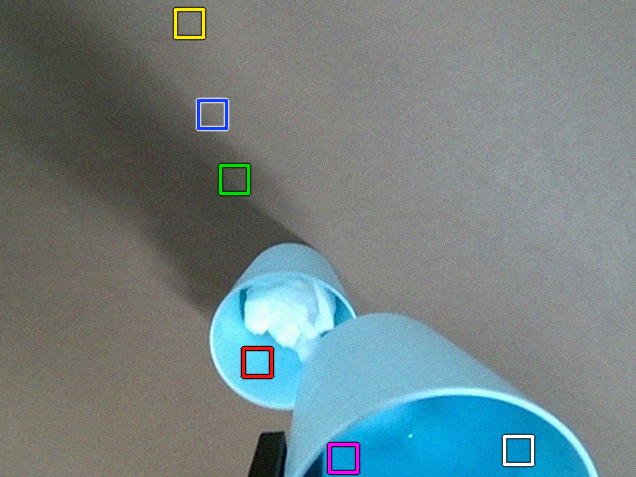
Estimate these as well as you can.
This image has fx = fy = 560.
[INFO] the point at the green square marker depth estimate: 13.4 in
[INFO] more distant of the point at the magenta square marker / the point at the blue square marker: The point at the blue square marker
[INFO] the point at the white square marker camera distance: 6.8 in
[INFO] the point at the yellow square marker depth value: 12.4 in
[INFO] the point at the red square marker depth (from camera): 12.2 in
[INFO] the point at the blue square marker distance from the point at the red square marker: 5.7 in
